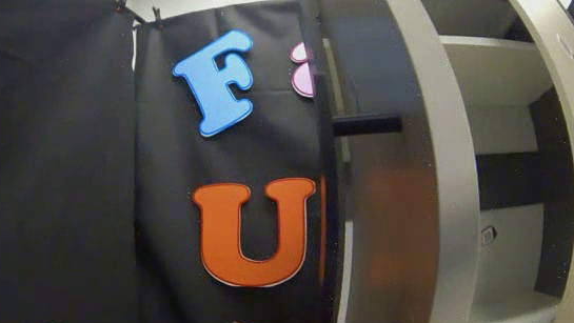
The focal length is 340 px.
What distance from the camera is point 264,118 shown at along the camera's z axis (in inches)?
42.52

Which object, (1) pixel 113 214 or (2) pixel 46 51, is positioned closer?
(2) pixel 46 51

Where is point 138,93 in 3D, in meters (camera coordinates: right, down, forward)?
(-0.497, -0.279, 1.061)

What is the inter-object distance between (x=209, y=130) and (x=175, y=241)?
0.42 metres

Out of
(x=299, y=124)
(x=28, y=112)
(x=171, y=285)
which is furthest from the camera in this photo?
(x=299, y=124)

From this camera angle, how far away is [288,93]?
3.569 ft

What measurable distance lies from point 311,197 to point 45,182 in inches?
29.25

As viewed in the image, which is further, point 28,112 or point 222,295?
point 222,295

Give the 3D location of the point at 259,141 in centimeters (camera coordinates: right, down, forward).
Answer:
(-8.5, -7.1, 106.9)

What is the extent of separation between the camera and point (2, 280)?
1.494ft

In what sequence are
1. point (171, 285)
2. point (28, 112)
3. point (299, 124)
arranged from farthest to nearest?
point (299, 124) > point (171, 285) > point (28, 112)

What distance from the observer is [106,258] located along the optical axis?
788 mm

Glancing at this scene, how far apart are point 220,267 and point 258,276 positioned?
0.399 ft

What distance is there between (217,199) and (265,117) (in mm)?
335

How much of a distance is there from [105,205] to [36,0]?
0.71 metres

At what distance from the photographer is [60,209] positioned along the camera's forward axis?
0.66m

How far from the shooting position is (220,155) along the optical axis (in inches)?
42.02

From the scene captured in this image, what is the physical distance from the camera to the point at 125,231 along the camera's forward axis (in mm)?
890

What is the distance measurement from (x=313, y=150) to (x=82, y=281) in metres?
0.79

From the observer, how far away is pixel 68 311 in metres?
0.61

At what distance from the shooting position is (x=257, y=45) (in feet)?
3.69

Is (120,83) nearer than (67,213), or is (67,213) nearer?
(67,213)

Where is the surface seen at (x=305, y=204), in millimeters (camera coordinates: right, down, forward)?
(61, 145, 1021)
